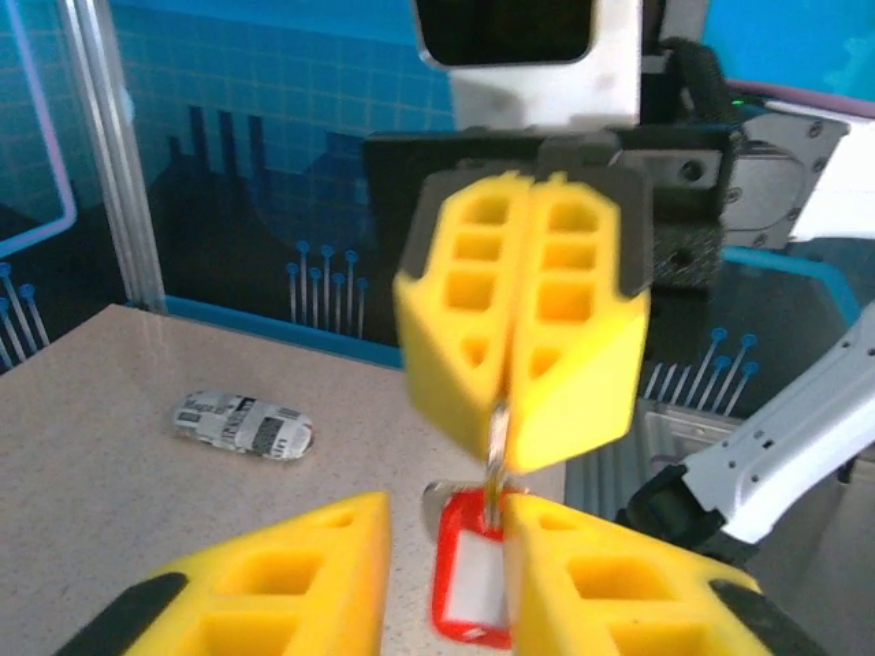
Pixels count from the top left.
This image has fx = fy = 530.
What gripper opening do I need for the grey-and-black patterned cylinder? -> Maybe 64 mm.
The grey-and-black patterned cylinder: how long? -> Roughly 158 mm at its longest.
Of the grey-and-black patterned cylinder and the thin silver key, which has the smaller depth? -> Should be the thin silver key.
